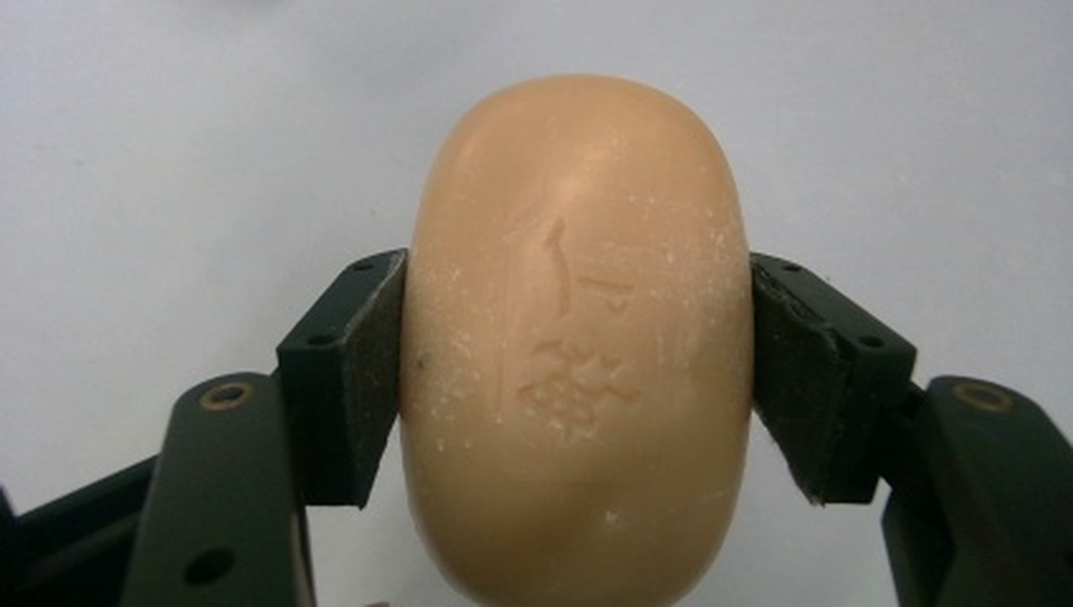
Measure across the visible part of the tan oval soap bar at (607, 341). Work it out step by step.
True size ~ 5.5 cm
Opposite edges: (403, 341), (750, 341)
Apparent size = 750 - 403 = 347 px
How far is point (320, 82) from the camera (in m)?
0.19
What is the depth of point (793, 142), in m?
0.18
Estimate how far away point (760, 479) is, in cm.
15.9
